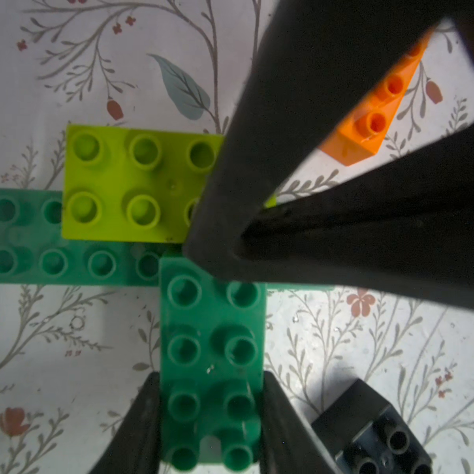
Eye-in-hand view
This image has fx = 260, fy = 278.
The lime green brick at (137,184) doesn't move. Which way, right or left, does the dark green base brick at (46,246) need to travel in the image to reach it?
right
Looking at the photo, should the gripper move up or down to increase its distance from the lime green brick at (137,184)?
down
